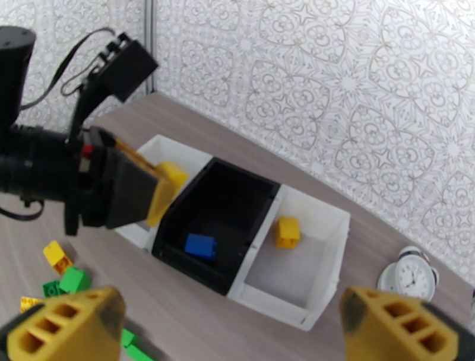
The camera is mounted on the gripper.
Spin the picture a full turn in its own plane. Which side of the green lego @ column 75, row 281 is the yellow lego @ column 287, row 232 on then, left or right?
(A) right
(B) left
A
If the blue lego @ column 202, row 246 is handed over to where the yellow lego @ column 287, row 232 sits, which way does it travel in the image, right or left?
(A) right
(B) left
A
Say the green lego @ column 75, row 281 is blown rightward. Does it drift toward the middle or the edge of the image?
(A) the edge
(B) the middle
B
